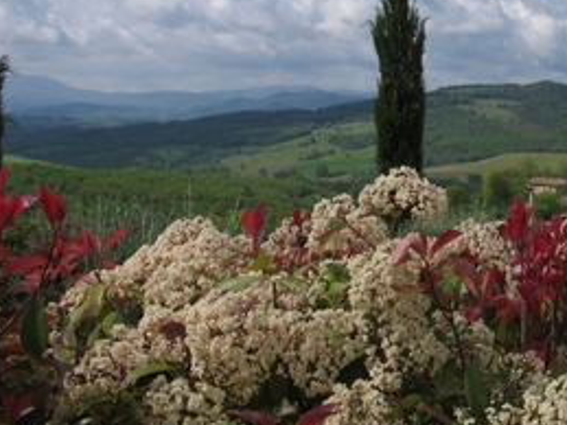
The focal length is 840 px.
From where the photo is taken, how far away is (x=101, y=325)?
213 centimetres

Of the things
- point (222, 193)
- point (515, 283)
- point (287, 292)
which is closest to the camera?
point (287, 292)

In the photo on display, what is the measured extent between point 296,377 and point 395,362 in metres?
0.21

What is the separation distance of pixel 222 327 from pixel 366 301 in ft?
1.03

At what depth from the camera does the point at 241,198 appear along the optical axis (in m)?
18.6

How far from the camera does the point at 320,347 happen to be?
1.72 meters

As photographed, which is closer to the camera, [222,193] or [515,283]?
[515,283]

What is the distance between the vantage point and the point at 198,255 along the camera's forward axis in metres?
2.27

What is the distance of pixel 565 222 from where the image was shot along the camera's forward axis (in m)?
2.70

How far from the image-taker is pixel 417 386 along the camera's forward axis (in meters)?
1.91

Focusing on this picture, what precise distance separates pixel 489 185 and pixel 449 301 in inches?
848

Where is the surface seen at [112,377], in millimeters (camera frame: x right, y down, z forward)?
(-321, 319, 1714)

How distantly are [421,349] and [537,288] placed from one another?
0.70 meters

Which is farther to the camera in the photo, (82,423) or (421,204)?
(421,204)

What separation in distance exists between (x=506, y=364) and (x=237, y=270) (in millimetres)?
780

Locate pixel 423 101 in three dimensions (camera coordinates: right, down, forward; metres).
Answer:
(2.62, -2.06, 15.54)

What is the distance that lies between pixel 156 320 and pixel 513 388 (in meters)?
0.80

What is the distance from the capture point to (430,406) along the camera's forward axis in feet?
5.57

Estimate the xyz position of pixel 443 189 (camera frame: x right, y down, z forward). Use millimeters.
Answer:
(445, -63, 2313)

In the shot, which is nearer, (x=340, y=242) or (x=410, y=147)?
(x=340, y=242)

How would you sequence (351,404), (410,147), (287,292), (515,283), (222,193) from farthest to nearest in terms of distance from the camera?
(222,193), (410,147), (515,283), (287,292), (351,404)

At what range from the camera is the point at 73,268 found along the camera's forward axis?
2.17 m

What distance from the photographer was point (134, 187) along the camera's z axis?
23826 millimetres
